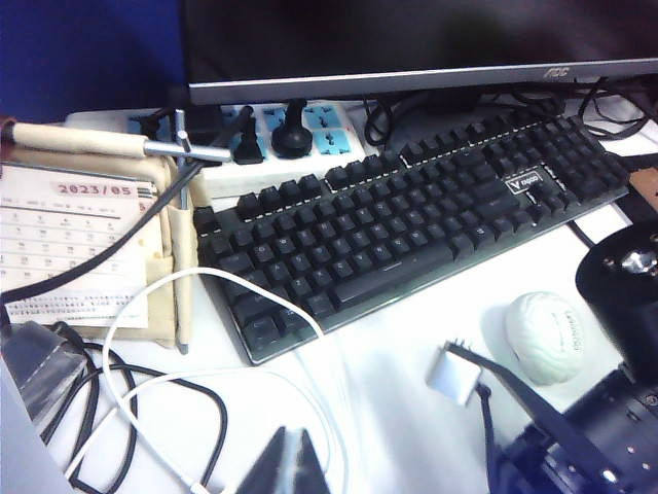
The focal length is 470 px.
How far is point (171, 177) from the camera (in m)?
0.290
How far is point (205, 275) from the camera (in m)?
0.394
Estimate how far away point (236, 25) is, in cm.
28.9
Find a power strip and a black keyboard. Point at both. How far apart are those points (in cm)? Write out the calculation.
Power strip: pixel (236, 183), depth ≈ 42.3 cm
Black keyboard: pixel (411, 222), depth ≈ 41.0 cm
Offset across the image ≈ 16.0 cm
Depth offset = 42.3 - 41.0 = 1.3 cm
Total distance = sqrt(offset across the image^2 + depth offset^2) = sqrt(16.0^2 + 1.3^2) = 16.1 cm
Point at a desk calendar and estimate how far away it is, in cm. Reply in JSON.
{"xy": [73, 247], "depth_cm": 29.5}
